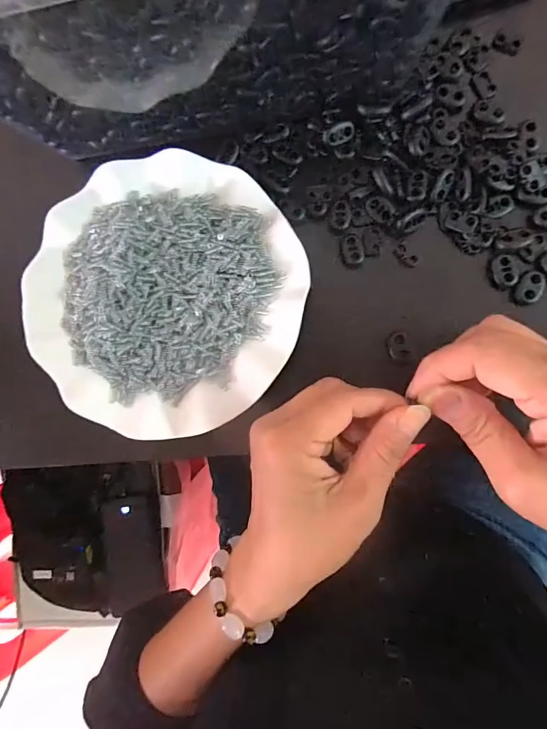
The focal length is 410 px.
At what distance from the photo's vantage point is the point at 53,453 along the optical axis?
53.0 cm

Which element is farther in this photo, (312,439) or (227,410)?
(227,410)

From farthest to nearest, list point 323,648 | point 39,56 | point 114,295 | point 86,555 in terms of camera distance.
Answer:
point 86,555, point 323,648, point 114,295, point 39,56

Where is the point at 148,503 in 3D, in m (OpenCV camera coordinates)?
(-0.182, 0.199, 0.595)

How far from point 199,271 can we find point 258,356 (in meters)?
0.066

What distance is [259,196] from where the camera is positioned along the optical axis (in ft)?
0.849

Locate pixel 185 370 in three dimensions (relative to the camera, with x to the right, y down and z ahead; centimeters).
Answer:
(-5.8, 0.4, 26.9)

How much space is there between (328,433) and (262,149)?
197 millimetres

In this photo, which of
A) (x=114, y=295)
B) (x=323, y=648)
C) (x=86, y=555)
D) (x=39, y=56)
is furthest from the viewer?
(x=86, y=555)

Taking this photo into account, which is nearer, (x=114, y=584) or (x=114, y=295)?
(x=114, y=295)

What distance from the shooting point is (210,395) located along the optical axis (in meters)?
0.268

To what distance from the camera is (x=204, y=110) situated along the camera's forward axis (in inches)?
9.97

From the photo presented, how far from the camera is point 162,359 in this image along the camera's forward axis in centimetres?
26.8

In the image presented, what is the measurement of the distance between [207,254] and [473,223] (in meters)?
0.168

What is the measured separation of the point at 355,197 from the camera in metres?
0.268

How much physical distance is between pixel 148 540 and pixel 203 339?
1.444 ft

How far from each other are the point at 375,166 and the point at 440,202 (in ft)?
0.158

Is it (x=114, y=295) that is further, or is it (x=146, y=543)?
(x=146, y=543)

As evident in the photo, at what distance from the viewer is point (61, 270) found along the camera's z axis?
0.917 ft

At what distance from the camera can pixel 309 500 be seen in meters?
0.202

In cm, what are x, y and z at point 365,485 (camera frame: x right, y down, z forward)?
(4.5, 5.9, 20.5)

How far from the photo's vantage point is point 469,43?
10.27 inches

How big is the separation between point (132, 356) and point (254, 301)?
0.289ft
